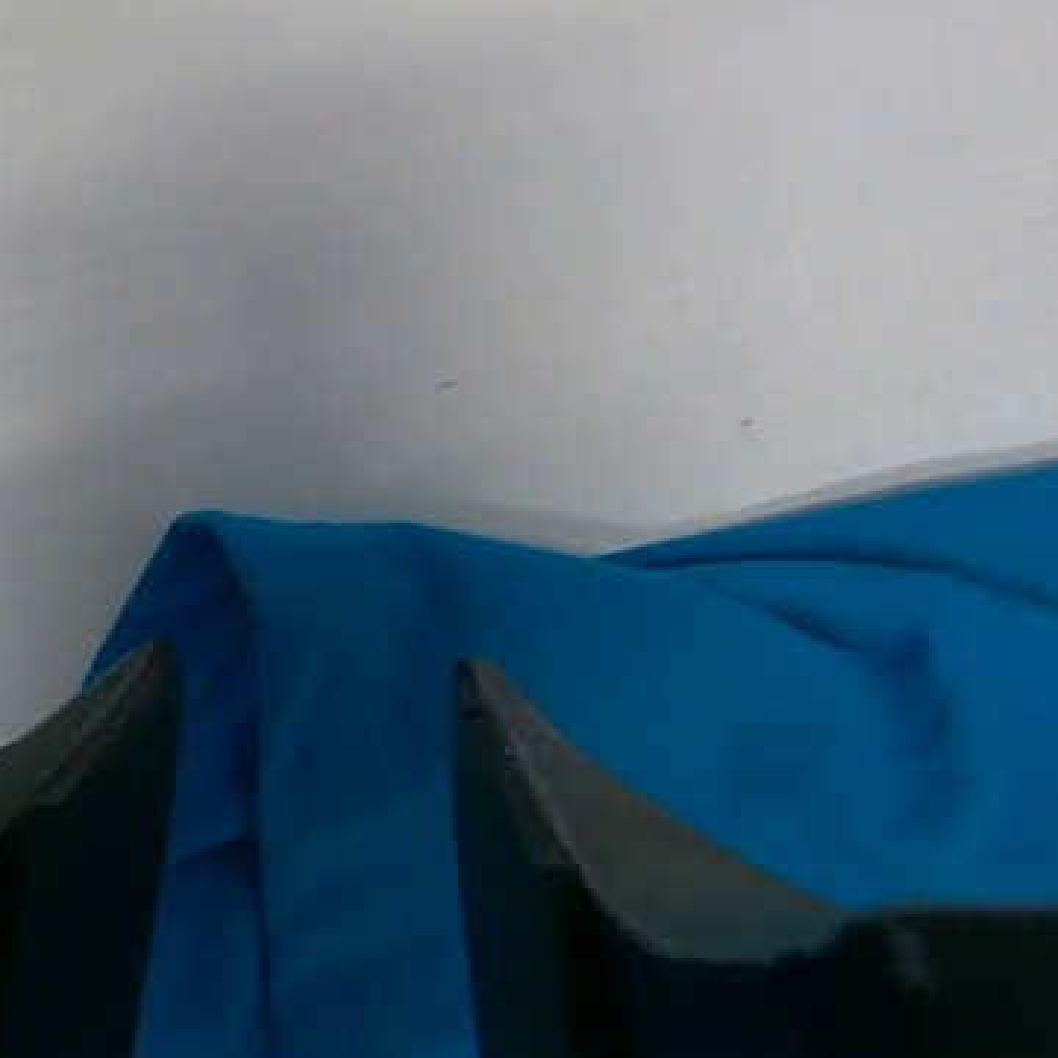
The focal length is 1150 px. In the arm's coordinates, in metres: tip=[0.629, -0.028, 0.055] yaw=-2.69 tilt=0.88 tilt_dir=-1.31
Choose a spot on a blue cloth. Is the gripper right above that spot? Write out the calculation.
Blue cloth: pixel (1000, 689)
Where the gripper would land: (285, 655)
Offset right in the picture: about 0.128 m
Offset up in the picture: about -0.009 m
Picture right, in the arm's axes = (cos(yaw), sin(yaw)) = (cos(-2.69), sin(-2.69)) = (-0.900, -0.436)
Picture up, in the arm's axes = (-sin(yaw), cos(yaw)) = (0.436, -0.900)
Move = offset right * picture right + offset up * picture up = 0.128 * (-0.900, -0.436) + (-0.009) * (0.436, -0.900) = (-0.119, -0.048) m
Target = tip + move = (0.629, -0.028) + (-0.119, -0.048) = (0.510, -0.076) m
Length of the move = sqrt((-0.119)^2 + (-0.048)^2) = 0.128 m
Lined up (within 0.02 m)? 0.128 >= 0.02, so no
